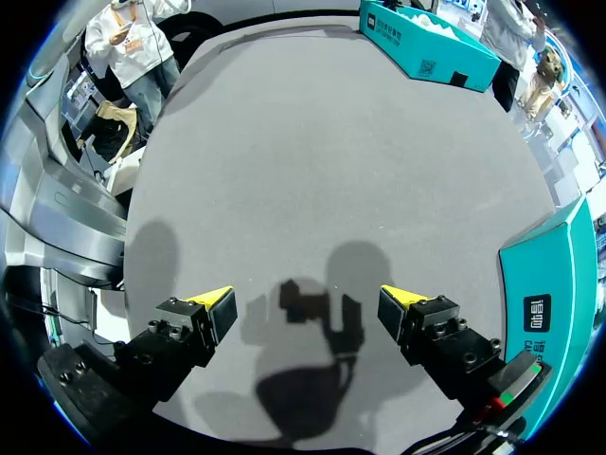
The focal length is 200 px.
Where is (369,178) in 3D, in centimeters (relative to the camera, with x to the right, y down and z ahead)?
(8.3, -5.2, 25.4)

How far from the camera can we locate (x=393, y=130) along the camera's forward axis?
281 millimetres

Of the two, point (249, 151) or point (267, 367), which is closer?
point (267, 367)

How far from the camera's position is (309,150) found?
0.275 m

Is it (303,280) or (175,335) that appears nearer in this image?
(175,335)

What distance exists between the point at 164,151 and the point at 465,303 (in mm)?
565

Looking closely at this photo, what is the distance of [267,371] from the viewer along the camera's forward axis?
0.182 m

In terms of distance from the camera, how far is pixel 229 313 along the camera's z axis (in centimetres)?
10.0

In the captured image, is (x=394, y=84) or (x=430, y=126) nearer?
(x=430, y=126)

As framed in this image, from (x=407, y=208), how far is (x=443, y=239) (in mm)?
66

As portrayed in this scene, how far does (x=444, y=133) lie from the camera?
27.5 cm

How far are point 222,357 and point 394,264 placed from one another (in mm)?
241

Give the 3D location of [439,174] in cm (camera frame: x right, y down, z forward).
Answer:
(19.9, -6.5, 24.9)

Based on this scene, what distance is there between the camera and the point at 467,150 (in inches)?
10.30

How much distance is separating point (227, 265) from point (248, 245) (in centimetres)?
3.8

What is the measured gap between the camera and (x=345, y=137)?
0.279 metres

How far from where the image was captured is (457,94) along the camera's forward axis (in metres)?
0.318

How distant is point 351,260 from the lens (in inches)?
8.72

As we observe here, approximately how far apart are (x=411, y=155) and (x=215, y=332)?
31.0cm

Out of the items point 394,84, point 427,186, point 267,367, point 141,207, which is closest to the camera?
point 267,367

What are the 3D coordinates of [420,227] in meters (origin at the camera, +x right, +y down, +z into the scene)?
(0.144, 0.013, 0.226)

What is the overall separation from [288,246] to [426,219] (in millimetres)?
181

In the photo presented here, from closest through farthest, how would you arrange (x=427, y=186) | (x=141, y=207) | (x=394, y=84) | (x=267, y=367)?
(x=267, y=367), (x=427, y=186), (x=141, y=207), (x=394, y=84)
